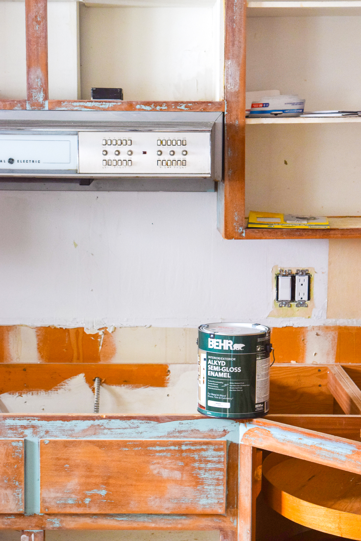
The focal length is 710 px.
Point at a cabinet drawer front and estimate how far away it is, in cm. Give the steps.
Position in the image: (132, 476)
Endpoints: (40, 476), (225, 476)
Size in pixels = 225 - 40 = 185 px
True size ~ 40.9 cm
Distance = focal length * true size / size in pixels = 710 * 40.9 / 185 = 157.0 cm
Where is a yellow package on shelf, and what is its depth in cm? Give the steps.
Position in the image: (286, 221)
Endpoints: (248, 219), (328, 224)
Size in pixels = sqrt((328 - 248)**2 + (224 - 219)**2) = 80 px
True size ~ 20.7 cm
Distance = focal length * true size / size in pixels = 710 * 20.7 / 80 = 183.7 cm
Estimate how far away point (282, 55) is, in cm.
195.7
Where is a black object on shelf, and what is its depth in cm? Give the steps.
Position in the image: (107, 93)
Endpoints: (91, 93), (122, 93)
Size in pixels = 122 - 91 = 31 px
True size ~ 7.6 cm
Distance = focal length * true size / size in pixels = 710 * 7.6 / 31 = 174.1 cm
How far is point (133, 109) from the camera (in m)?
1.732
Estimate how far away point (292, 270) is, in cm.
204.7
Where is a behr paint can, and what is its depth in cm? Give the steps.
Position in the image: (234, 369)
Endpoints: (234, 323), (234, 418)
Size in pixels = 418 - 323 = 95 px
True size ~ 20.6 cm
Distance = focal length * true size / size in pixels = 710 * 20.6 / 95 = 154.0 cm
